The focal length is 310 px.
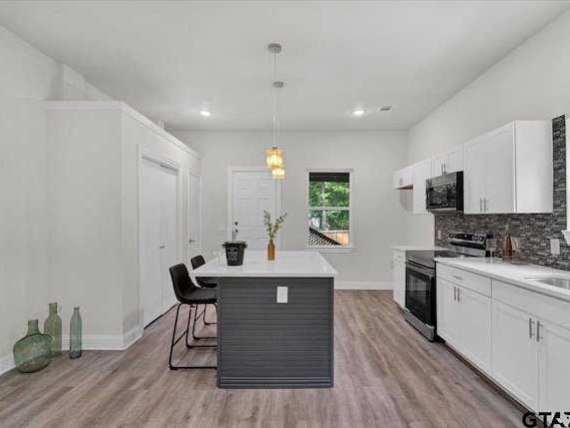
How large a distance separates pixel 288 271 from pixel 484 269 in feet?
5.09

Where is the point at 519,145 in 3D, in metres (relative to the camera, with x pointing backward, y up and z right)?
(-2.52, 0.55, 1.89)

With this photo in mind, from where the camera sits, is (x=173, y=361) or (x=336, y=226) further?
(x=336, y=226)

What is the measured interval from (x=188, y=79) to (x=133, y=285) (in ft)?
7.74

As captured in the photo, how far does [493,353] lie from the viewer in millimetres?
2293

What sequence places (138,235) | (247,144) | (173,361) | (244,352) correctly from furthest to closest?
(247,144), (138,235), (173,361), (244,352)

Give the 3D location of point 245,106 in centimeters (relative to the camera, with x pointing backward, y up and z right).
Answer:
(-440, 151, -55)

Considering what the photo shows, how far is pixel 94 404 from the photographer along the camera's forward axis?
7.29 ft

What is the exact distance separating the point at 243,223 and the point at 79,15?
3796 millimetres

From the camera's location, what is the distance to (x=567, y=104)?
237 cm

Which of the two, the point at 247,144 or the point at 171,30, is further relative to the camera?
the point at 247,144

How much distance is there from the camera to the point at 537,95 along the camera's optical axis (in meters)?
2.66

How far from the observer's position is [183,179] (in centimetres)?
488

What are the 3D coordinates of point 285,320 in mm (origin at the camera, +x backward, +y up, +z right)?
(-2430, -824, 0)

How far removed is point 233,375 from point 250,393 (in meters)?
0.19

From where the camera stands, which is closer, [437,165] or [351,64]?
[351,64]

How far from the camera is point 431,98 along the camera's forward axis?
416 cm

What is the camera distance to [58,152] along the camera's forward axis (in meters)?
3.10

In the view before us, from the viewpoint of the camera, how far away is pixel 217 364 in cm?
242

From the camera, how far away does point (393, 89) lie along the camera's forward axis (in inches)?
152

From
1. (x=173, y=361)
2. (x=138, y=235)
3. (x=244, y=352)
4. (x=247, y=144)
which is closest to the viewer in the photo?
(x=244, y=352)

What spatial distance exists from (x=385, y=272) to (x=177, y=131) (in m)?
4.56

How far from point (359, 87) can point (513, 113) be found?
1.62 meters
